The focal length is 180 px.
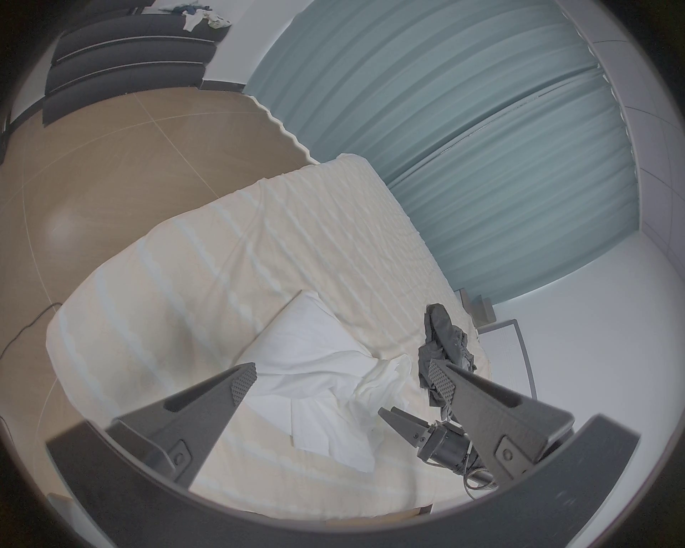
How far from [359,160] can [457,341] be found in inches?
43.04

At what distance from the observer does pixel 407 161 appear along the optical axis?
4.104 feet

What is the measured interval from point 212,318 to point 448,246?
1.81 m

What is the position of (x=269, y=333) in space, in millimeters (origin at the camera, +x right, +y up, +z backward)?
(-104, -87, -249)

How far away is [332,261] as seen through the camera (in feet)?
1.50

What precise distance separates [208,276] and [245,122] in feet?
4.97

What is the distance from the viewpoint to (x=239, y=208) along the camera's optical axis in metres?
0.33

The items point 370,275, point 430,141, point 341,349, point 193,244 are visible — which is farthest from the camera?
point 430,141

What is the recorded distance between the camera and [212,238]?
26.2 cm

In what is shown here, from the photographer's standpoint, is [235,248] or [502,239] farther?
[502,239]

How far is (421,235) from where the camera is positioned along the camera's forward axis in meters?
1.59

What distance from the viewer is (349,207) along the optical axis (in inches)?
25.35

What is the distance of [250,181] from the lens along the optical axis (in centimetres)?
90.9

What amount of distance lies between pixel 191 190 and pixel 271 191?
57.6cm

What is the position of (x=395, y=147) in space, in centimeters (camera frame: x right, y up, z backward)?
(41.3, 97.0, -122.5)

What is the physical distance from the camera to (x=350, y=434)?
0.27m

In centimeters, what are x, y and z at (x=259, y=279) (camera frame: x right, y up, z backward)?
(-14.0, -1.0, -29.9)

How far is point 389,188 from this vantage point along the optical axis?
140.8cm

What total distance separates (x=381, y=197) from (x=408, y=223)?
0.30 meters

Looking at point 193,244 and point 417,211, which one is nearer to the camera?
point 193,244

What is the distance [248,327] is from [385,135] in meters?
1.55

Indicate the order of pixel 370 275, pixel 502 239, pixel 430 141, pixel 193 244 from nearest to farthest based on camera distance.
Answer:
pixel 193 244
pixel 370 275
pixel 430 141
pixel 502 239

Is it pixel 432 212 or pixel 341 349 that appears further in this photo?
pixel 432 212
